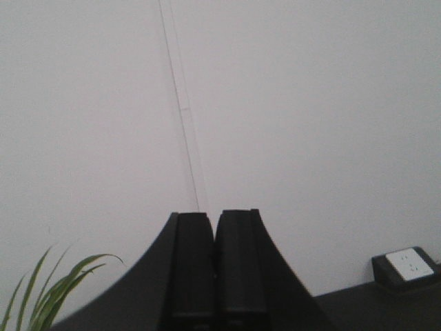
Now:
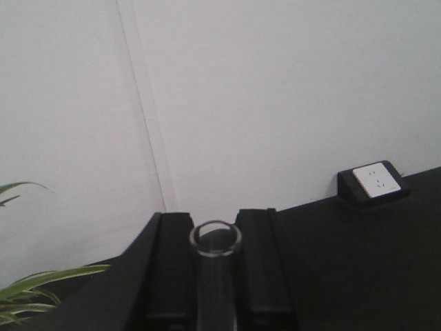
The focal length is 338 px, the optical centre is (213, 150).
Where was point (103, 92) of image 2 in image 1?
[167, 185]
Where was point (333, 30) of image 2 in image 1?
[348, 134]
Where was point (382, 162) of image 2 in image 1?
[413, 248]
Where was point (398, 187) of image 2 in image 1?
[431, 271]
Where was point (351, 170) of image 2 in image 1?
[384, 255]
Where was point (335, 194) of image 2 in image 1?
[373, 280]
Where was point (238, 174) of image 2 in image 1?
hidden
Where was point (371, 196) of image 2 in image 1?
[406, 279]
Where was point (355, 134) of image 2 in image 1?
[383, 221]
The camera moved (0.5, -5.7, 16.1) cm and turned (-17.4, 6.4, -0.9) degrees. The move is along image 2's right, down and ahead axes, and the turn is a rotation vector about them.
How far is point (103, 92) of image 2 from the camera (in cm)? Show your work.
In image 1: (167, 185)
Lens distortion: small
Without the rotation = (167, 185) rotated by (17.4, -6.4, 0.9) degrees = (127, 80)
Shift in x = 127 - 103 = 24 px
Pixels from centre = 127 - 213 = -86 px
Depth = (focal length * move right - pixels from centre * move ahead) / shift = (338 * 0.5 - (-86) * 16.1) / 24 = (169 - (-1384.6)) / 24 = 1553.6 / 24 = 64.7 cm
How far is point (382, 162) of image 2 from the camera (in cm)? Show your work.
In image 1: (413, 248)
Lens distortion: small
Without the rotation = (413, 248) rotated by (17.4, -6.4, 0.9) degrees = (358, 143)
Shift in x = 358 - 382 = -24 px
Pixels from centre = 358 - 213 = 145 px
Depth = (focal length * move right - pixels from centre * move ahead) / shift = (338 * 0.5 - 145 * 16.1) / (-24) = (169 - 2334.5) / (-24) = -2165.5 / (-24) = 90.2 cm
